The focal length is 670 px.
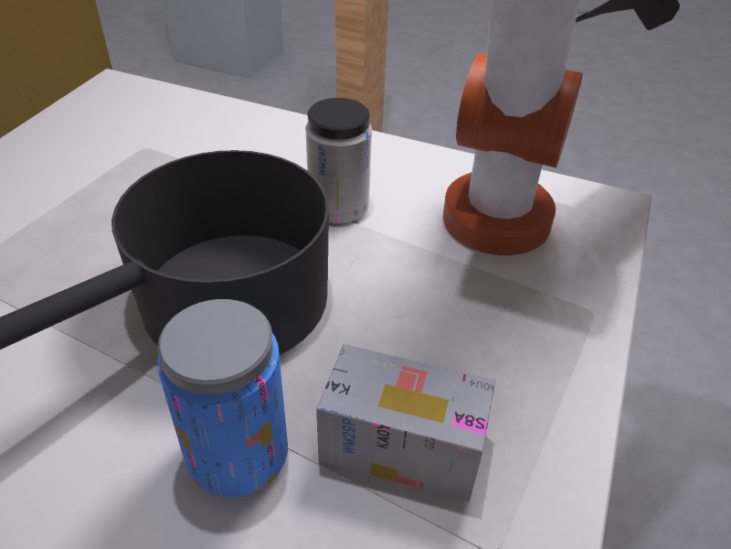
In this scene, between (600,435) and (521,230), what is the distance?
0.247 metres

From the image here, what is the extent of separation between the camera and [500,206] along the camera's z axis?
2.454ft

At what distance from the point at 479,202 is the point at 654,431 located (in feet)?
4.031

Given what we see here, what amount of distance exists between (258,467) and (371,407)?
0.099 m

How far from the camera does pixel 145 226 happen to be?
684 millimetres

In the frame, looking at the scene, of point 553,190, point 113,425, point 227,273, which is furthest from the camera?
point 553,190

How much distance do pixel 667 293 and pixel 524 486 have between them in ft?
5.704

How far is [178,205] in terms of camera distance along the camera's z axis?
71.3cm

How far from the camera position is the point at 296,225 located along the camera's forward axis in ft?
2.409

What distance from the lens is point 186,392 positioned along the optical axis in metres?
0.450

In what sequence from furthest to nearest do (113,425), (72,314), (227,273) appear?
1. (227,273)
2. (113,425)
3. (72,314)

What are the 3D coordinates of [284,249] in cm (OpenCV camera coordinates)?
(-9.1, -2.8, 75.5)

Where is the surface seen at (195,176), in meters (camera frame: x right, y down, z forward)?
(-0.180, -0.104, 0.704)

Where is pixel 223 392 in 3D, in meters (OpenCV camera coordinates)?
(-0.095, 0.078, 0.446)

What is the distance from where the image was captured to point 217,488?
52.4 centimetres

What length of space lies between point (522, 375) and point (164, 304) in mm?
338

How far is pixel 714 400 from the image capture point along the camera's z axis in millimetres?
1788

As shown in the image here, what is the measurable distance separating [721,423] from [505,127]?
1.425m

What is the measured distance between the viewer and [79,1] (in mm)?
981

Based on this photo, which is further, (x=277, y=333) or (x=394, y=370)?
(x=277, y=333)

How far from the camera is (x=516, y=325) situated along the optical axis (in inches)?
26.95

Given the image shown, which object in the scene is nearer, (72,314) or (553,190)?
(72,314)
